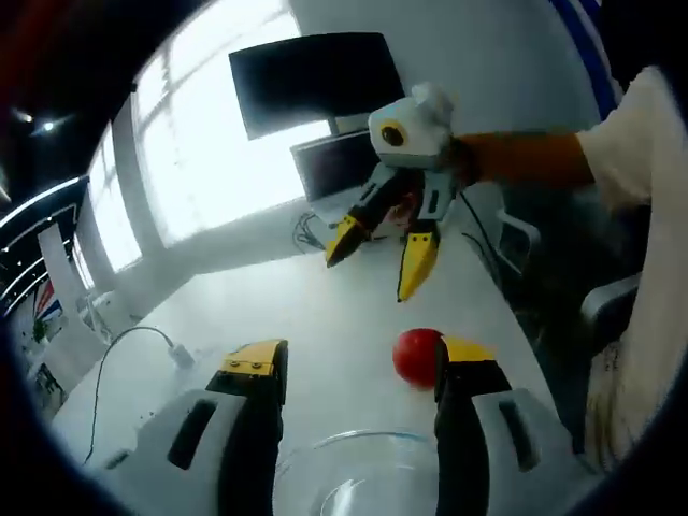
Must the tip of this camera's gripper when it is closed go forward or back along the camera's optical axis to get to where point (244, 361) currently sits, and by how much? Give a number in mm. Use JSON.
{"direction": "back", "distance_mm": 43}

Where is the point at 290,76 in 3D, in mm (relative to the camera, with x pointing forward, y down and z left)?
(595, -577, 210)

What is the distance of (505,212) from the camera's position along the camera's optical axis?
757mm

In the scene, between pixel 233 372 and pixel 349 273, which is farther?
pixel 349 273

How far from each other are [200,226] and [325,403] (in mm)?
1617

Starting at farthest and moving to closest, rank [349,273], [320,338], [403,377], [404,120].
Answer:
[349,273] > [320,338] > [403,377] > [404,120]

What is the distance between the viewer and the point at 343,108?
0.703 m

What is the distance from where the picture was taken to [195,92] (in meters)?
1.010

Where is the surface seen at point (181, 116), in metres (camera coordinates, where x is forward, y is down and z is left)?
(1.082, -0.936, 1.236)

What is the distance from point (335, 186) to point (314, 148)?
0.165 meters

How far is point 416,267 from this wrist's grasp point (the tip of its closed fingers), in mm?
76

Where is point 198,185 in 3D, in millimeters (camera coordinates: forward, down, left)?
(1268, -421, 1065)

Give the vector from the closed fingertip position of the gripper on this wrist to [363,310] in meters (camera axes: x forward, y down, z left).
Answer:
(0.276, 0.065, -0.023)

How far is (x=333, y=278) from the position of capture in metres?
0.553

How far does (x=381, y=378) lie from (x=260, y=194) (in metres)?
1.226

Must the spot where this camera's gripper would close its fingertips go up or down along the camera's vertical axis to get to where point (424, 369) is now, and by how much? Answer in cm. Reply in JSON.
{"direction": "down", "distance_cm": 8.1}

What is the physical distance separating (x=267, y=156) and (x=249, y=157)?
0.393 feet

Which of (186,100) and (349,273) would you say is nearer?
(349,273)

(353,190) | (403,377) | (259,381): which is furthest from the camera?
(353,190)

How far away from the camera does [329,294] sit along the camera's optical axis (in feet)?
1.599

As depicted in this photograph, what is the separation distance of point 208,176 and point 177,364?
4.227 ft

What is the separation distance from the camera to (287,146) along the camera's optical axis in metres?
1.099

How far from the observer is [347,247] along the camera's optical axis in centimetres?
23.2

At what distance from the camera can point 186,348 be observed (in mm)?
390

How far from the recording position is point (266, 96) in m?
0.586

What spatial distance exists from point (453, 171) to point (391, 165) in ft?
0.234

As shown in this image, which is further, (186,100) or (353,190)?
(186,100)
